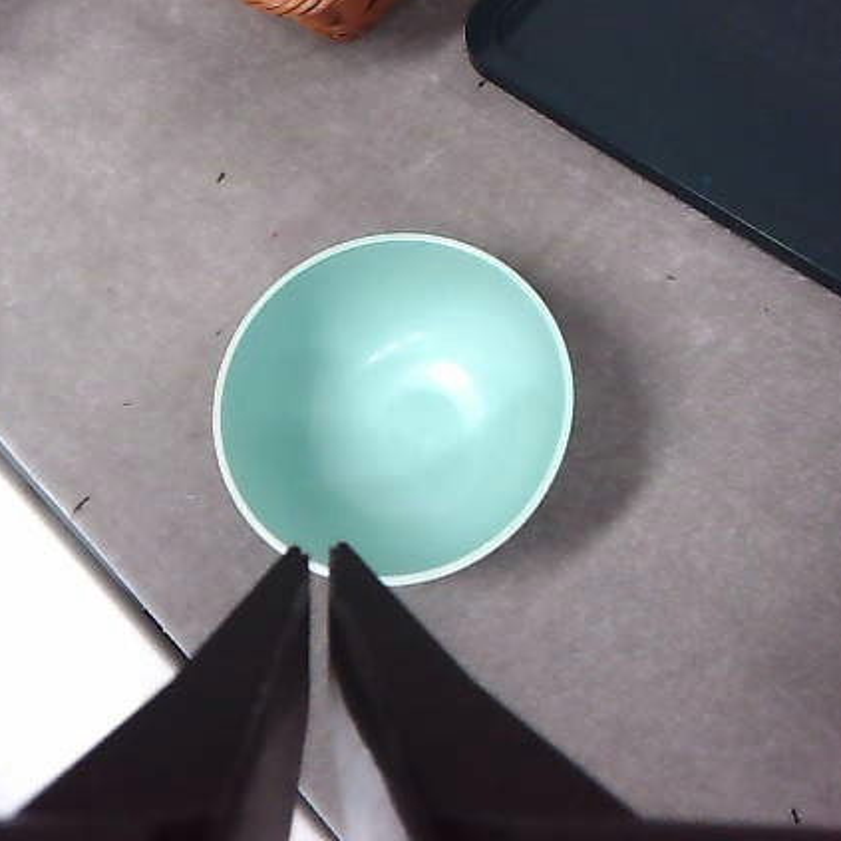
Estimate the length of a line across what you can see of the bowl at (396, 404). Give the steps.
True size ≈ 11.7 cm
Opposite edges: (225, 352), (563, 457)
Size in the image = √((563 - 225)² + (457 - 352)²) = 354 px
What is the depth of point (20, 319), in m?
0.412
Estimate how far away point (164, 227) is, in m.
0.407
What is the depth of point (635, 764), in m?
0.285
